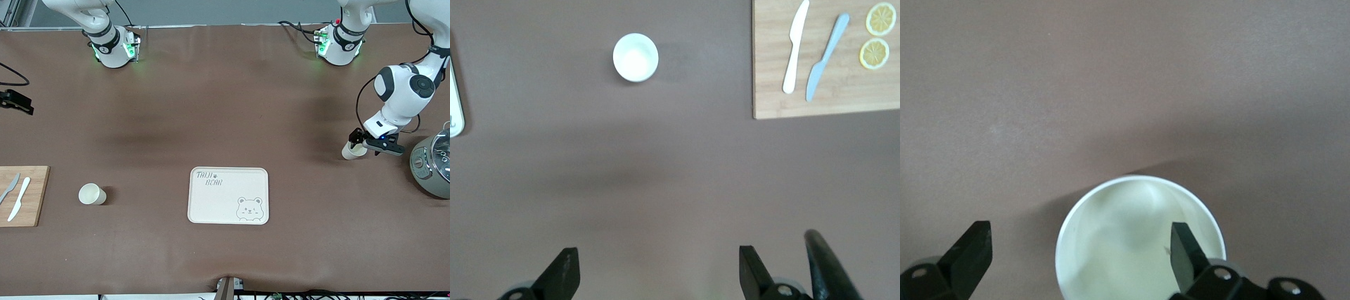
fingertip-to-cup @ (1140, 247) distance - 65 millimeters
